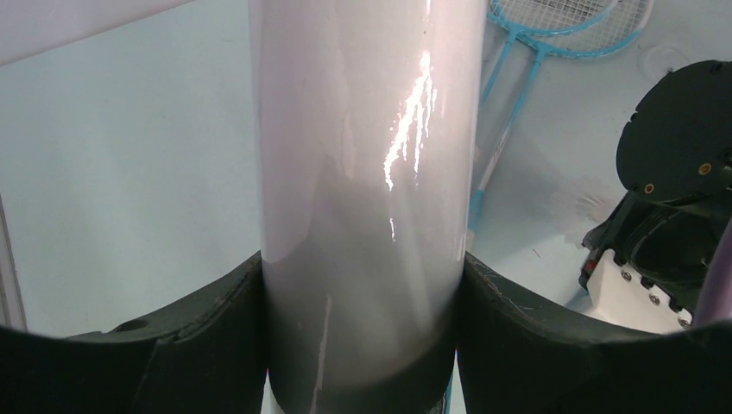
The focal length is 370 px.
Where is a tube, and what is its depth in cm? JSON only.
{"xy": [367, 71], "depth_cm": 7.7}
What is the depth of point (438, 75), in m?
0.081
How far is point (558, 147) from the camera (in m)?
0.408
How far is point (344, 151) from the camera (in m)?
0.081
